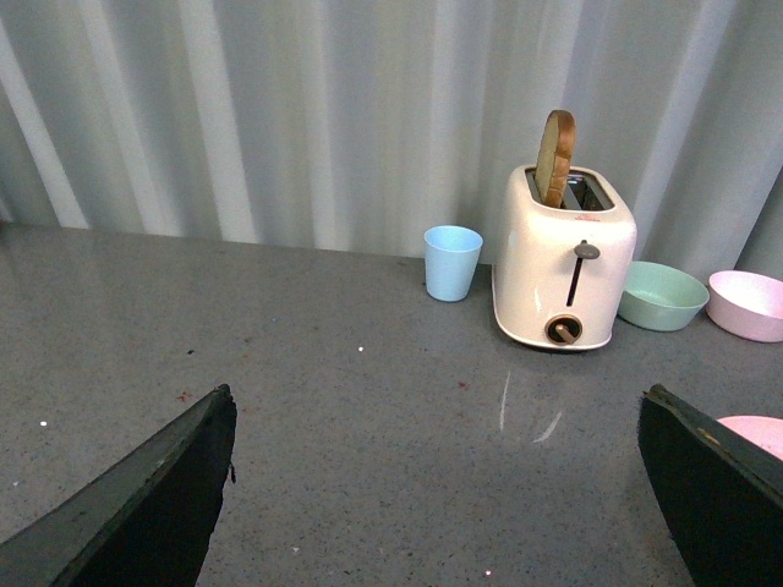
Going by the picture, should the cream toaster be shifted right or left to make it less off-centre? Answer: left
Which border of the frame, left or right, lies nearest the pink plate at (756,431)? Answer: right
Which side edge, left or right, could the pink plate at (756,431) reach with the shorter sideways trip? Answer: right
